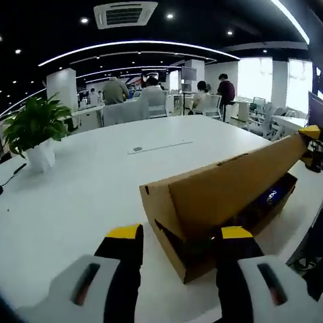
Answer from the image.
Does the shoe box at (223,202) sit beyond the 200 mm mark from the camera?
no
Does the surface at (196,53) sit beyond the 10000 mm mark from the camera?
no
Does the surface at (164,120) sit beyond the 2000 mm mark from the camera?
no
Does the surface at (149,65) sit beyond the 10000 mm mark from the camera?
no
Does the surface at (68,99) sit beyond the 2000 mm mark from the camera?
yes
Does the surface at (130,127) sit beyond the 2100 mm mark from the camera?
no
